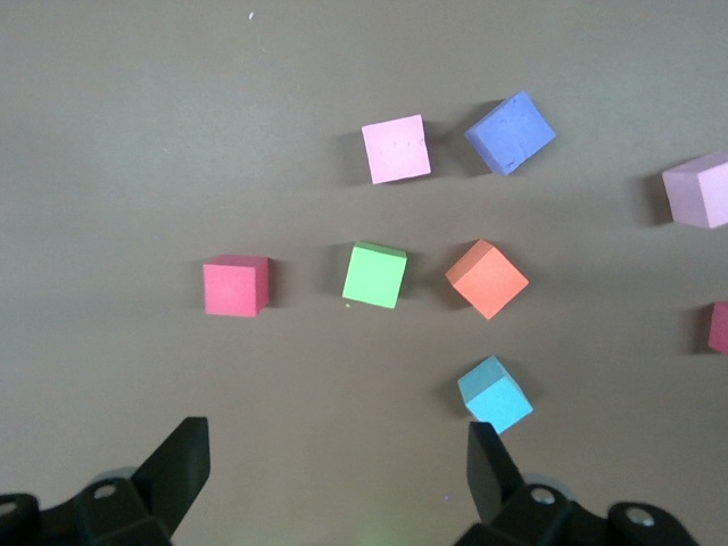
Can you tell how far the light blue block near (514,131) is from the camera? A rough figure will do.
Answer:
45 centimeters
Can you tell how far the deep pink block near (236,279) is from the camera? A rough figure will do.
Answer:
50 centimeters
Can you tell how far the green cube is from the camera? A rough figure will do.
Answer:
49 centimeters
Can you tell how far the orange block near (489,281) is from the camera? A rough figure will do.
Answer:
49 centimeters
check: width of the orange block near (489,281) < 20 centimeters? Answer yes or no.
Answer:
yes
